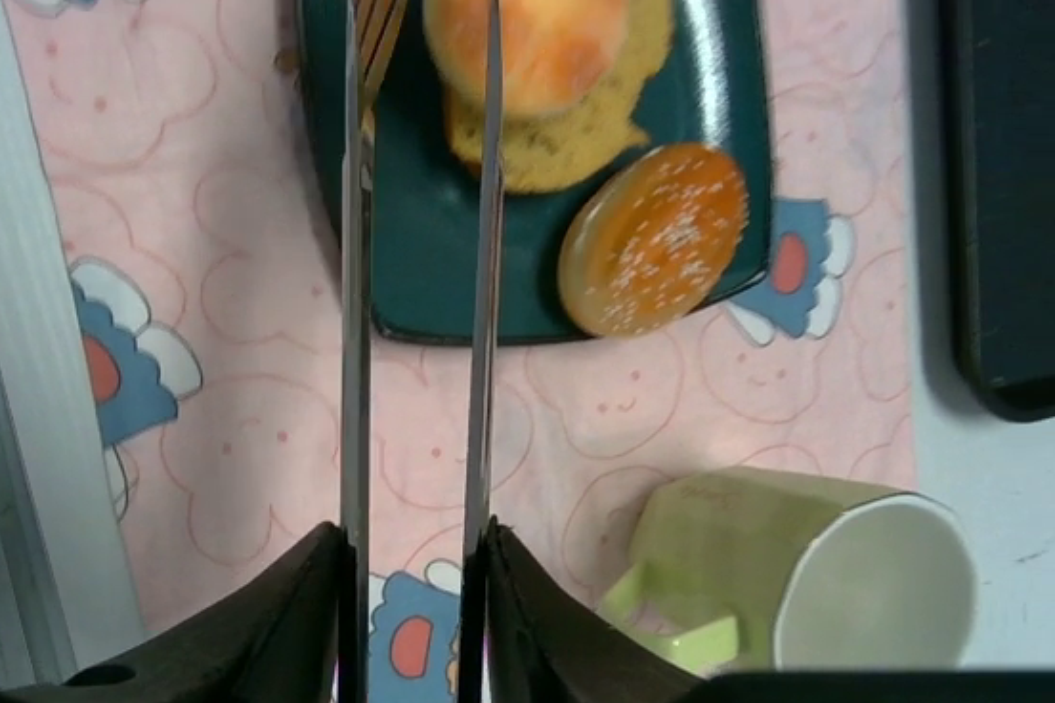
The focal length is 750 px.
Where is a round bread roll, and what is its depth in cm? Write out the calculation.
Location: (650, 245)
Edges: (574, 322), (734, 162)
Span in the image = sqrt((734 - 574)^2 + (322 - 162)^2) = 226 px
True span ≈ 8.0 cm
Distance = focal length * true span / span in the image = 750 * 8.0 / 226 = 26.5 cm
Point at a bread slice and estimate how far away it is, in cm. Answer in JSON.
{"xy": [553, 151], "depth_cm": 26.6}
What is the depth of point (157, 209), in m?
0.265
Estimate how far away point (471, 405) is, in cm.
30.2
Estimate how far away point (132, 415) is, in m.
0.272
